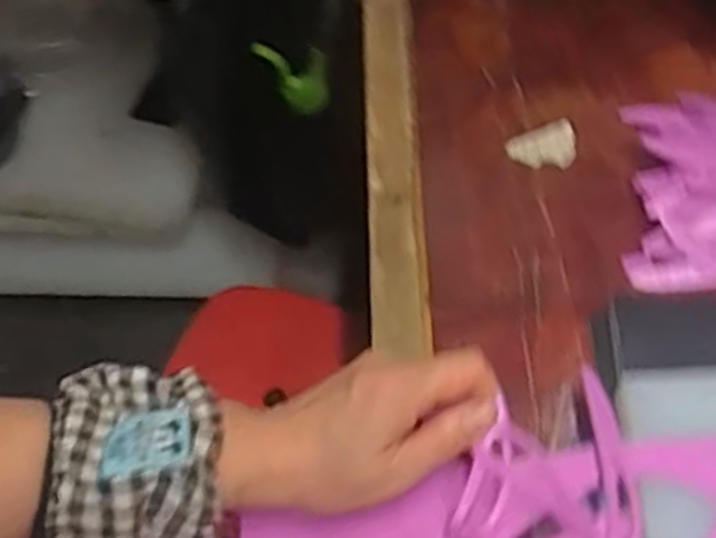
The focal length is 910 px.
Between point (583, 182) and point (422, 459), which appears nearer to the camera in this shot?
point (422, 459)

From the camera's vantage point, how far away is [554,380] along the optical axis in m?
0.49

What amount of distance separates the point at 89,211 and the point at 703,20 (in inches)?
41.98

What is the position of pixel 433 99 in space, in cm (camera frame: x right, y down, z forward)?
(5.0, -11.3, 60.8)

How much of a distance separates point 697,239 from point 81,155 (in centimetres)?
113.7

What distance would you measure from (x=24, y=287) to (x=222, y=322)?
533mm

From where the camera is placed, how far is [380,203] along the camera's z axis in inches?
21.14

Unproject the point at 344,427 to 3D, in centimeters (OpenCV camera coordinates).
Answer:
(-0.6, 7.1, 40.6)

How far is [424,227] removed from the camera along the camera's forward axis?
1.744ft

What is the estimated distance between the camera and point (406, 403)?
409 mm

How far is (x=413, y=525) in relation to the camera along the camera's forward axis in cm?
43.5

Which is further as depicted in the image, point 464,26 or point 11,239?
point 11,239

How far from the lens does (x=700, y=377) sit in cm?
46.1

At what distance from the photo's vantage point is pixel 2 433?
15.36 inches

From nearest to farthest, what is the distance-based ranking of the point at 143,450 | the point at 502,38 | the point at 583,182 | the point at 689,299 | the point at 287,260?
1. the point at 143,450
2. the point at 689,299
3. the point at 583,182
4. the point at 502,38
5. the point at 287,260

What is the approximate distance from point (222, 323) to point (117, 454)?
721mm

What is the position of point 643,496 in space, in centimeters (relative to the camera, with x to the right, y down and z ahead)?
(13.5, 10.8, 42.7)

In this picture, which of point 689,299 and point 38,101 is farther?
point 38,101

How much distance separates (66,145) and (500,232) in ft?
3.49

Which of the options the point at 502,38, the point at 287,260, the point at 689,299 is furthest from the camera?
the point at 287,260

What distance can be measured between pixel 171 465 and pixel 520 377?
0.20 meters

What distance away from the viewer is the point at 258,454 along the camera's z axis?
40.9cm

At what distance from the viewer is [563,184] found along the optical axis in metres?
0.57
